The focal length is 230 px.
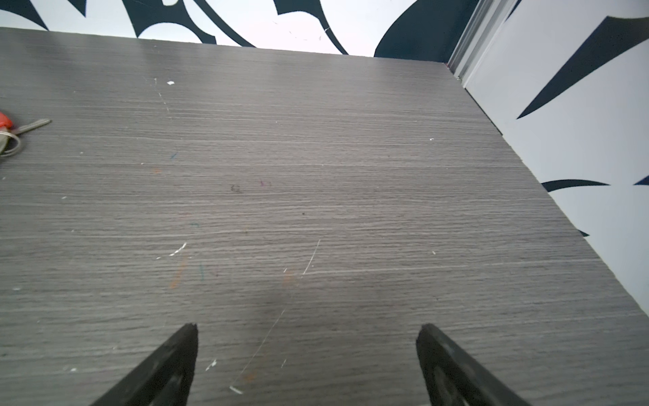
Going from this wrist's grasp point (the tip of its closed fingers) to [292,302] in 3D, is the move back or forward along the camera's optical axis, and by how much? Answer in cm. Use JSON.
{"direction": "forward", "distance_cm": 5.2}

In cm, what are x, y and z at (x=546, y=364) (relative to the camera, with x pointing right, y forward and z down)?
(14.6, 14.0, 9.1)

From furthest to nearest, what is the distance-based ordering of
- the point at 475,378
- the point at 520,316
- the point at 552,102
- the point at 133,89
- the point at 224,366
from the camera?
1. the point at 552,102
2. the point at 133,89
3. the point at 520,316
4. the point at 224,366
5. the point at 475,378

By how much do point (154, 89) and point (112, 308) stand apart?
23.4 centimetres

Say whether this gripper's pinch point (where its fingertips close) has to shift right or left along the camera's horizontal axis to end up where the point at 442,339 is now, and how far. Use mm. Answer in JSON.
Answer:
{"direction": "right", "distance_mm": 46}

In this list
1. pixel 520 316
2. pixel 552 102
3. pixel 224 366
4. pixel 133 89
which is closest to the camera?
pixel 224 366

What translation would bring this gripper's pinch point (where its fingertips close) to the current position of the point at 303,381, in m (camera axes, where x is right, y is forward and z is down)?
(-0.002, 0.030, 0.039)

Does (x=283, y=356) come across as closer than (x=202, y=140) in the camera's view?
Yes

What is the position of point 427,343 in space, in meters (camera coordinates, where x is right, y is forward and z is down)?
(0.044, 0.085, 0.048)

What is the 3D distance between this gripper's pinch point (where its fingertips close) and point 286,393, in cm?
5.1

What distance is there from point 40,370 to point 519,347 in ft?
0.90

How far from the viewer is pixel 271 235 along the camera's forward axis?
6.77 inches

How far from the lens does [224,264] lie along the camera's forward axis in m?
0.16

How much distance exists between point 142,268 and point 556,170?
1.446 feet

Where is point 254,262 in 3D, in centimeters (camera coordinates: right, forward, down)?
(-3.8, 15.9, 3.7)

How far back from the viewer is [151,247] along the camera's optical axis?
158mm

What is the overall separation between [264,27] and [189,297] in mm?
385

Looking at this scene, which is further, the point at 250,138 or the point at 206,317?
the point at 250,138

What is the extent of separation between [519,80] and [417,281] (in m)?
0.35

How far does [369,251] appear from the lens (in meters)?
0.17

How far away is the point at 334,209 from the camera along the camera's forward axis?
0.628 ft

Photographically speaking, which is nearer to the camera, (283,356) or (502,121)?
(283,356)

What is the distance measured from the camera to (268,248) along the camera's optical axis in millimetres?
166

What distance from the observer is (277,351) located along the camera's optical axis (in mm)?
131

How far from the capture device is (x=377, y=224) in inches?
7.38

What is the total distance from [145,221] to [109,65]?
0.25 m

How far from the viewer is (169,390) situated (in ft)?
0.21
